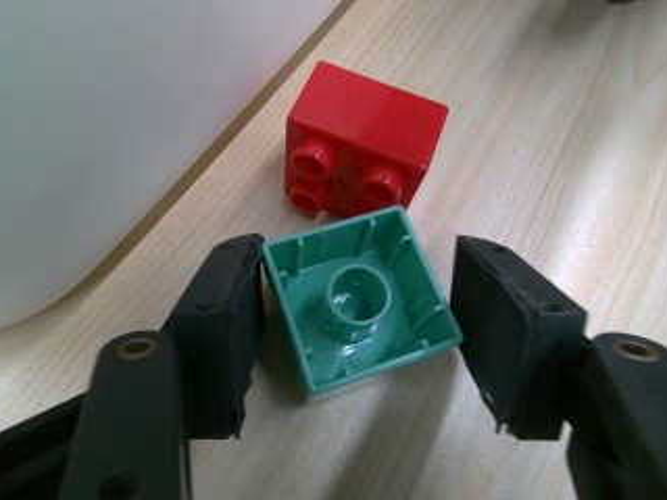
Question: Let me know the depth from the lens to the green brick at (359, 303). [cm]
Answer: 9.5 cm

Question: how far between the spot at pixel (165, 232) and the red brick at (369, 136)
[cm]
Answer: 5.7 cm

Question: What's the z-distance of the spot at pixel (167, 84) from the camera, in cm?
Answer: 8.7 cm

